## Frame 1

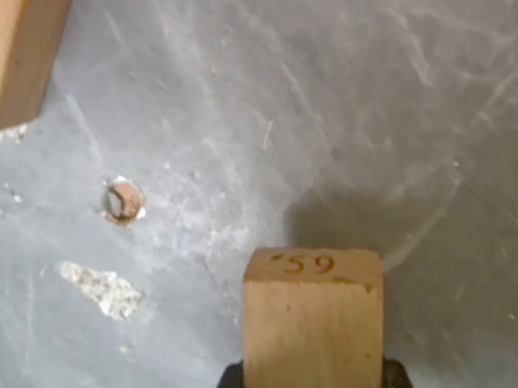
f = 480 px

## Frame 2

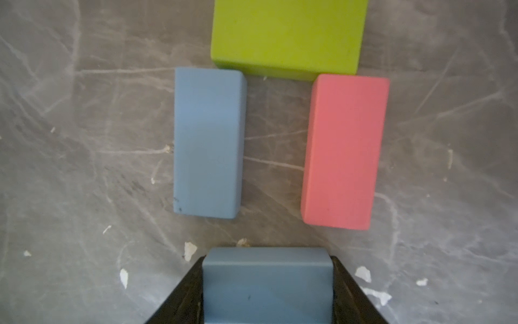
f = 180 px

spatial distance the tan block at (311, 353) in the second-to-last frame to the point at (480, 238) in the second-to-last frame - 1.7 inches.
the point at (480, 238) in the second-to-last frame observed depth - 3.9 inches.
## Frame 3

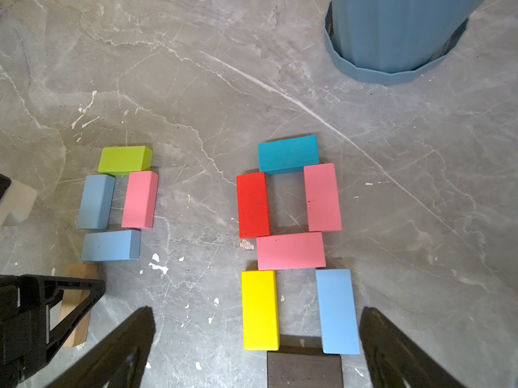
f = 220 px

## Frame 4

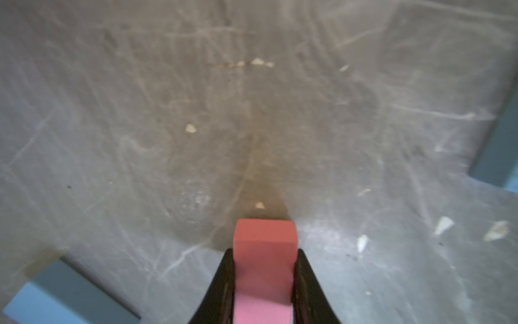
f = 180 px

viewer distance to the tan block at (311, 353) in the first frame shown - 3.3 inches.
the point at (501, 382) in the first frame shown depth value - 4.2 inches.
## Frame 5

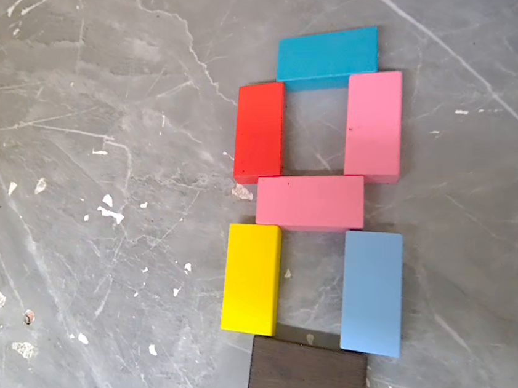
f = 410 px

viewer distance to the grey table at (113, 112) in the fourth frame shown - 3.4 inches.
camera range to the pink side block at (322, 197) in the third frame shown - 8.1 inches.
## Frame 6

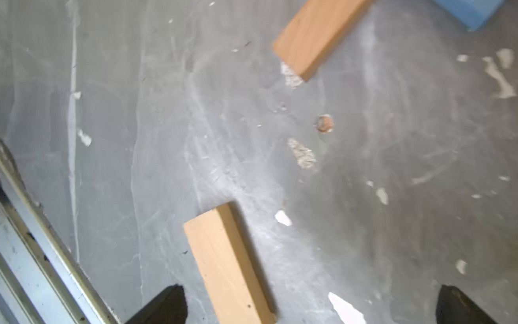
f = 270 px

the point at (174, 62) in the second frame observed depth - 3.4 inches.
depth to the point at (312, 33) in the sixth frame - 5.5 inches.
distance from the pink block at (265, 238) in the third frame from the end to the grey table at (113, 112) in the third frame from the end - 3.6 inches.
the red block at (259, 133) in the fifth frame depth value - 10.7 inches.
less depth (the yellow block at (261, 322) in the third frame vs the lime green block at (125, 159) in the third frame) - The yellow block.
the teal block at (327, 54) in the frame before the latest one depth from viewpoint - 11.0 inches.
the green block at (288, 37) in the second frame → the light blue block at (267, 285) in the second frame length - 3.8 inches.
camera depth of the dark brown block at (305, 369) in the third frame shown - 6.9 inches.
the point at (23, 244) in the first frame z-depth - 4.7 inches.
